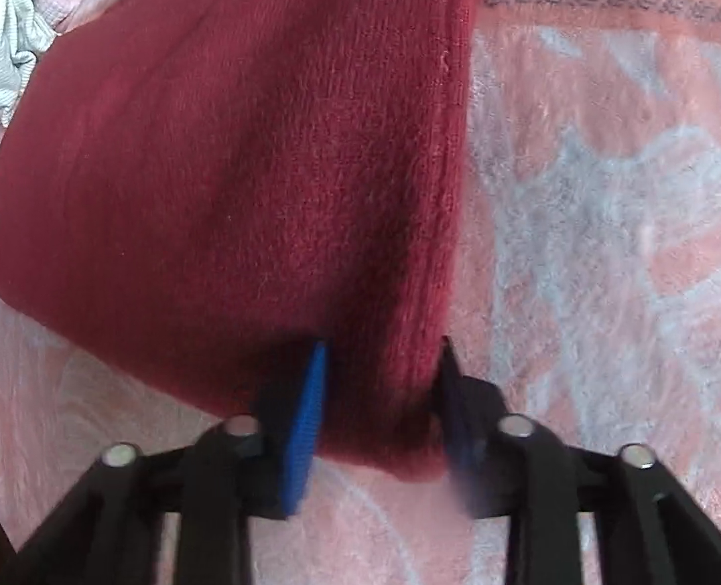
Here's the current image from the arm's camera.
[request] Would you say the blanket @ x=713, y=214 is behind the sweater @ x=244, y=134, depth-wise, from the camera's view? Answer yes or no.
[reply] No.
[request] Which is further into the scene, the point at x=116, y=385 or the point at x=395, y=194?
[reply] The point at x=116, y=385.
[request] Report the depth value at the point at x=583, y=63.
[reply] 11.3 cm.
